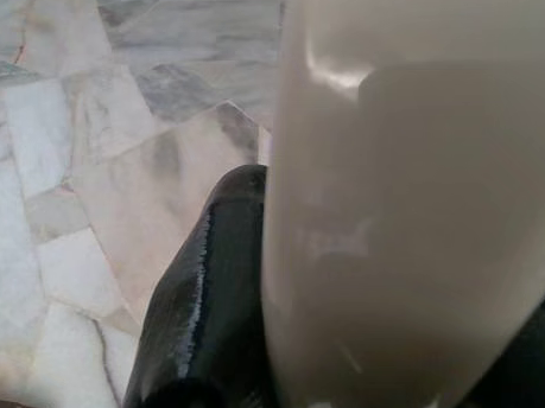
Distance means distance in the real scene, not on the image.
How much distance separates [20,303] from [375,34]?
35.33 inches

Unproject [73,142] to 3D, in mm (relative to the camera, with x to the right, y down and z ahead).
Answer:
(-431, -132, 1020)

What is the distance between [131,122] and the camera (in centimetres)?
106.4

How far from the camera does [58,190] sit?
945 millimetres

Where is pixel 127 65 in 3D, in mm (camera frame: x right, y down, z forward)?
(-363, -346, 1179)

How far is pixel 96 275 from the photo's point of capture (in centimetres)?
84.8

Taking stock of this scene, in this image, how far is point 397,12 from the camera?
51 mm

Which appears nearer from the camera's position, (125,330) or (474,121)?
(474,121)

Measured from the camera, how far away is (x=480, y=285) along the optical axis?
6.5 cm

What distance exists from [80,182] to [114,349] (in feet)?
1.173

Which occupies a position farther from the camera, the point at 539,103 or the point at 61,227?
the point at 61,227

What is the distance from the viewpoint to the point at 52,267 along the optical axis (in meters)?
0.851

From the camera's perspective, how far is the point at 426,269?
63 millimetres

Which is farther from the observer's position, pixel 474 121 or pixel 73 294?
pixel 73 294

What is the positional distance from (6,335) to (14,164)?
36.8cm

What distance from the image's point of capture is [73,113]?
107.3 cm

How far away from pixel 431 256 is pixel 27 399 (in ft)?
2.708

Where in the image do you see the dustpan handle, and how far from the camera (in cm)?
(409,135), 5.4 cm
